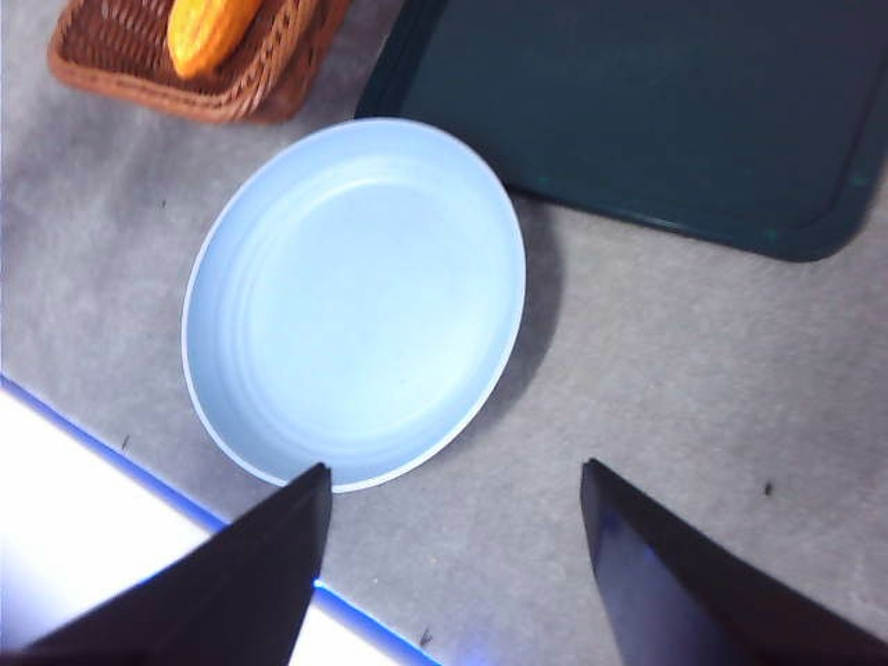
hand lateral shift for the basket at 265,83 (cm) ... left 10
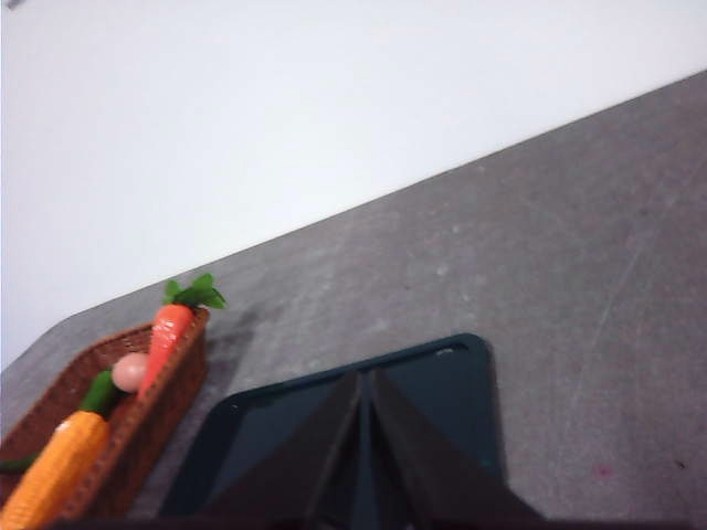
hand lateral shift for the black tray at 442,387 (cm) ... right 6
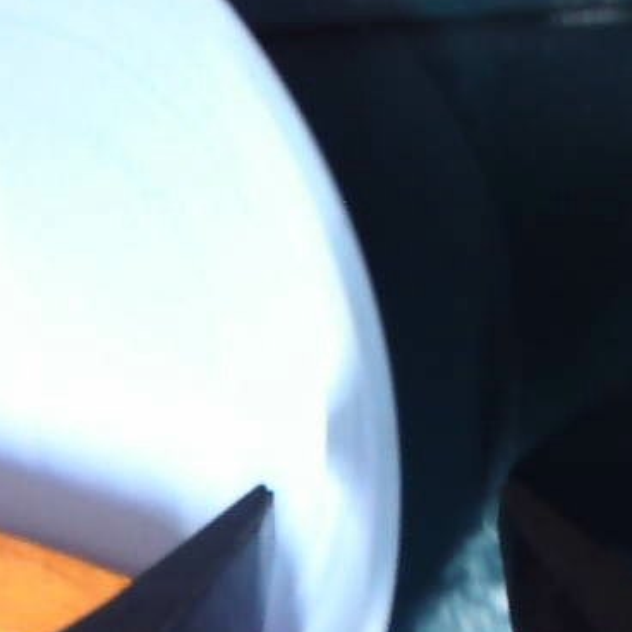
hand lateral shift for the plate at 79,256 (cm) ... left 6
